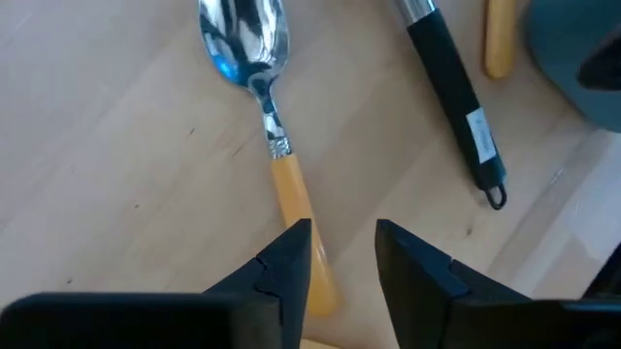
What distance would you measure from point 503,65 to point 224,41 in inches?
6.55

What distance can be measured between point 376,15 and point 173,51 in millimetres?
111

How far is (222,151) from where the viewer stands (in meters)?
0.163

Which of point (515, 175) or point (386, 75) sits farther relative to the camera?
point (515, 175)

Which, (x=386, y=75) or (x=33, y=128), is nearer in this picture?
(x=33, y=128)

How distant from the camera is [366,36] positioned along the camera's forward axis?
176mm

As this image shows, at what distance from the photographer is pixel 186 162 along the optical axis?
6.29 inches

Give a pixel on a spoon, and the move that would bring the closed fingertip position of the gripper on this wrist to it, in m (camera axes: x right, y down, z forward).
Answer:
(273,145), offset (-0.031, -0.036, 0.057)

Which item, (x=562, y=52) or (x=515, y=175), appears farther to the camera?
(x=515, y=175)

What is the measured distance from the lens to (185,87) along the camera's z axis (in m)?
0.156

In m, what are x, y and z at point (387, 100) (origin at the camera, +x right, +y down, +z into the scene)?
(0.043, -0.045, 0.183)

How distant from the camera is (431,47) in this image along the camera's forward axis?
0.172 m

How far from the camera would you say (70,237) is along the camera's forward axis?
5.93 inches

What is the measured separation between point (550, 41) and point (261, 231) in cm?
20.0

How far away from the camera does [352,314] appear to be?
0.632 feet

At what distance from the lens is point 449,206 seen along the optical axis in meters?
0.201

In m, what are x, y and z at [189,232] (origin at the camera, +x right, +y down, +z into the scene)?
(-0.065, 0.028, 0.164)

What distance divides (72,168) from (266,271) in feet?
0.440
